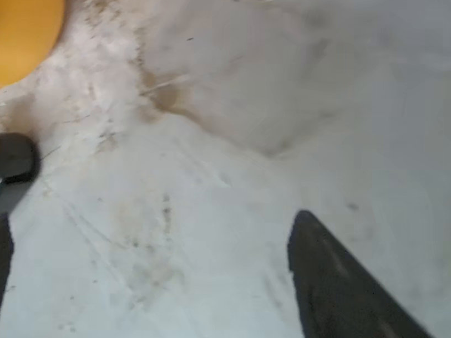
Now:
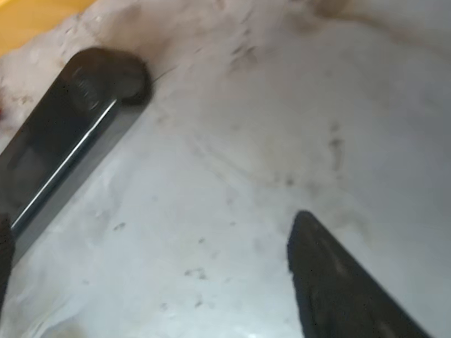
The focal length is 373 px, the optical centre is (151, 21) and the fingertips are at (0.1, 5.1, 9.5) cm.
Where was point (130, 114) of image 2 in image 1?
[18, 190]
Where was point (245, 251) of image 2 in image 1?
[104, 305]
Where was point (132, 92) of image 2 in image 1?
[21, 171]
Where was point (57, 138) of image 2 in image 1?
out of view
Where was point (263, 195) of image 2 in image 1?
[117, 256]
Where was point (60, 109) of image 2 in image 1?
out of view
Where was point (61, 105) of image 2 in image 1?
out of view
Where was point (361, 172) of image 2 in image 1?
[183, 234]
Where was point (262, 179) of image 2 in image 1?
[116, 242]
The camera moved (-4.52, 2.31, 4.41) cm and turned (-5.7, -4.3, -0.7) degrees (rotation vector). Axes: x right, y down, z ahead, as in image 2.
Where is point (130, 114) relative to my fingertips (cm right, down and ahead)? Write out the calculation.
Same point in image 1: (18, 190)
Lens distortion: small
Corrected for the turn = (18, 190) rotated by (5.7, 4.3, 0.7) degrees = (51, 142)
Disparity in x = 51 - 130 = -79 px
Pixels from centre = 51 - 151 = -100 px
Depth = (focal length · move right - pixels from centre · move ahead) / disparity = (373 · (-4.52) - (-100) · 4.41) / (-79) = (-1685.96 - (-441)) / (-79) = -1244.96 / (-79) = 15.8 cm
Right of the camera ≈ -0.9 cm
Down from the camera ≈ 3.7 cm
Offset = (right, down, depth) - fingertips = (-0.9, 3.7, 15.8) - (0.1, 5.1, 9.5) = (-1.0, -1.4, 6.3) cm
Would closing now pinch that exact spot? no
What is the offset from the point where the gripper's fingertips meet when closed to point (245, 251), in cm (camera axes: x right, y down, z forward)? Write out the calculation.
Same point in image 1: (104, 305)
Lens distortion: small
Corrected for the turn = (104, 305) rotated by (5.7, 4.3, 0.7) degrees = (131, 248)
Disparity in x = 131 - 245 = -114 px
Pixels from centre = 131 - 151 = -20 px
Depth = (focal length · move right - pixels from centre · move ahead) / disparity = (373 · (-4.52) - (-20) · 4.41) / (-114) = (-1685.96 - (-88.2)) / (-114) = -1597.76 / (-114) = 14.0 cm
Right of the camera ≈ 3.5 cm
Down from the camera ≈ 8.1 cm
Offset = (right, down, depth) - fingertips = (3.5, 8.1, 14.0) - (0.1, 5.1, 9.5) = (3.4, 3.0, 4.5) cm
Would closing now pinch that exact spot? no
